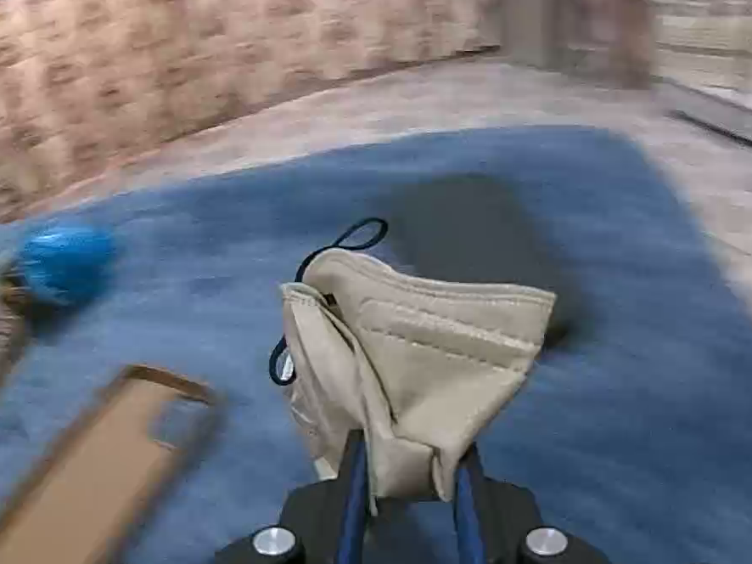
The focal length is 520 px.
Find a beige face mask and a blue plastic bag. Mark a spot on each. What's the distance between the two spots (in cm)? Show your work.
Beige face mask: pixel (406, 359), depth ≈ 12.7 cm
Blue plastic bag: pixel (63, 264), depth ≈ 29.1 cm
Gap in the image plane ≈ 23.0 cm
Depth gap = 29.1 - 12.7 = 16.4 cm
Total distance = √(gap in the image plane² + depth gap²) = √(23.0² + 16.4²) = 28.2 cm
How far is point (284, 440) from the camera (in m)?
0.220
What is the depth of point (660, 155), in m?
1.545
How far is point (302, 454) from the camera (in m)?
0.213
